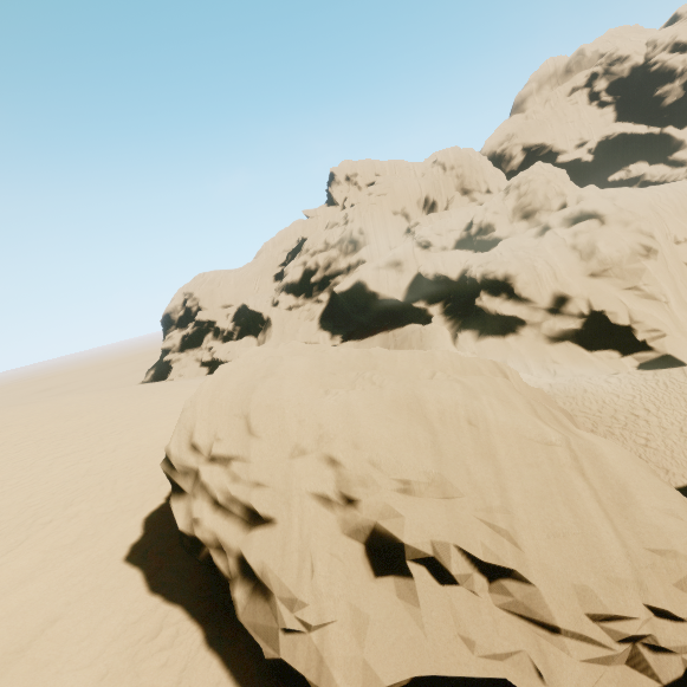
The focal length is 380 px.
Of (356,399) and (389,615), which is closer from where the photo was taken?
(389,615)

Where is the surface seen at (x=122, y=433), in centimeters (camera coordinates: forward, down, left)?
(1509, 355, 869)

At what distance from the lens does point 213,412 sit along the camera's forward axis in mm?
6678

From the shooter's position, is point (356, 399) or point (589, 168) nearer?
point (356, 399)

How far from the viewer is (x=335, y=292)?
144ft

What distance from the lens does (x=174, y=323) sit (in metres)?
64.8

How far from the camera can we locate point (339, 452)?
5.68 meters

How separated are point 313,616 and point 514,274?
24176 millimetres

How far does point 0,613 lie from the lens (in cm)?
669

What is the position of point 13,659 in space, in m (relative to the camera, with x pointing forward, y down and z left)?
(5.93, 4.91, 5.13)

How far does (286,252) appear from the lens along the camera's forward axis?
2547 inches

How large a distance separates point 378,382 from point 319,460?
2105 mm

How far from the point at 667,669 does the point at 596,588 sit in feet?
4.13

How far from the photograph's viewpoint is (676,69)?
5495cm

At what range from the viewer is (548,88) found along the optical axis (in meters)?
69.5

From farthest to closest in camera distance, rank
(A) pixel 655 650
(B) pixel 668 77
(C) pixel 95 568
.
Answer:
(B) pixel 668 77 → (C) pixel 95 568 → (A) pixel 655 650

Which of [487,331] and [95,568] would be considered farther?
[487,331]

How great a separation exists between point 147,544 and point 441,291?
28696mm

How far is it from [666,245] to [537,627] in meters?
23.2

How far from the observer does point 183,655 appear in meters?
6.02

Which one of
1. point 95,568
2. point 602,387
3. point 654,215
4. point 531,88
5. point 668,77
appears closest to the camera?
point 95,568

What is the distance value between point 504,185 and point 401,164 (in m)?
16.7

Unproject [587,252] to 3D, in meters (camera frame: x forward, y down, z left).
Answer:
(22.53, -5.49, -14.71)
